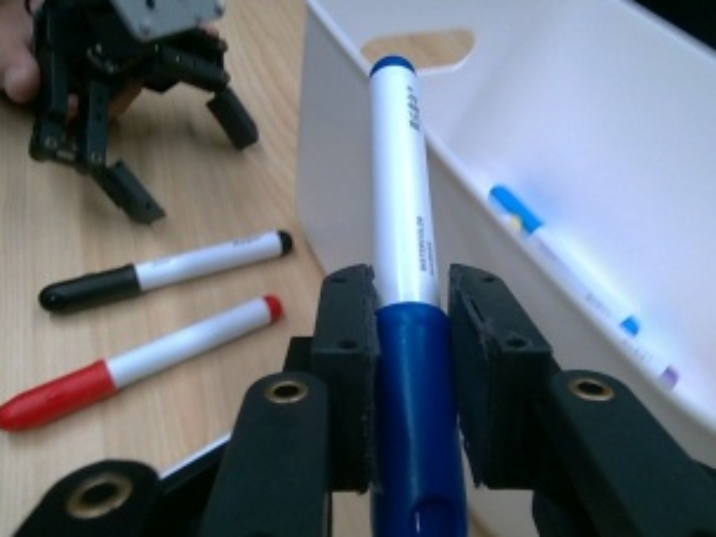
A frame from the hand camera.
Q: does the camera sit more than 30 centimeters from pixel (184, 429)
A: no
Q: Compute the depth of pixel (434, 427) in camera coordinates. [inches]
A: Relative to the camera, pixel (434, 427) sits at a depth of 3.2 inches.
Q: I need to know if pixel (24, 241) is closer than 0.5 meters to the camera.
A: yes
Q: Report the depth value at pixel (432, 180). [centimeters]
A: The estimated depth of pixel (432, 180) from the camera is 16.6 centimeters.
